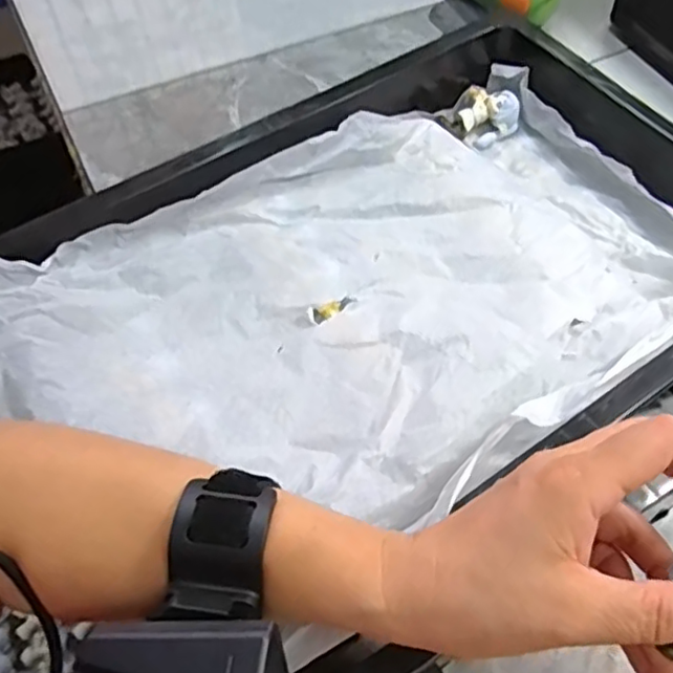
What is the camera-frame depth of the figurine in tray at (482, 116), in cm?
52.9
